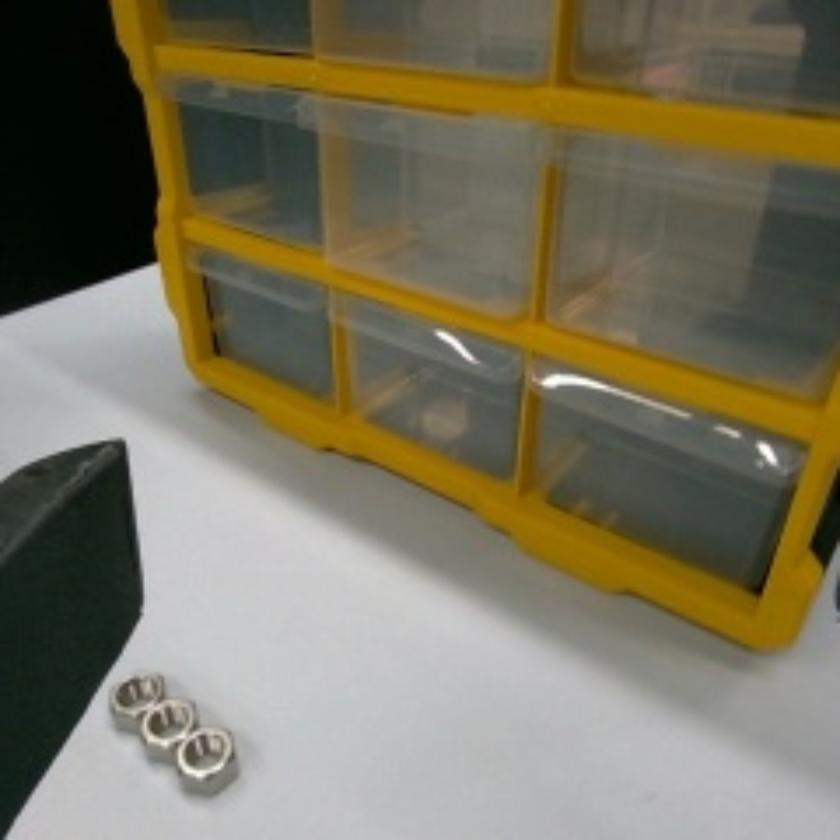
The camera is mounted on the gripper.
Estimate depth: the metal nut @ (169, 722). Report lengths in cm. approx. 29.8 cm
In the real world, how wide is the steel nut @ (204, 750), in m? approx. 0.022 m
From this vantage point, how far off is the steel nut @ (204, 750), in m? approx. 0.285 m
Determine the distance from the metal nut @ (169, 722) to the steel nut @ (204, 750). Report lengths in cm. approx. 2.2 cm
